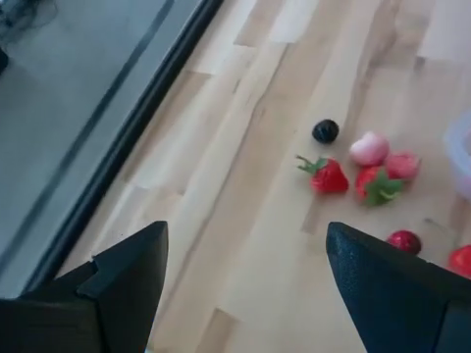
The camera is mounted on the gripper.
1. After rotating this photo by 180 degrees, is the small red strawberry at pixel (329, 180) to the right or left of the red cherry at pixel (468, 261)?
right
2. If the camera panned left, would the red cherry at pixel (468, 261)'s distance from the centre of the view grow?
yes
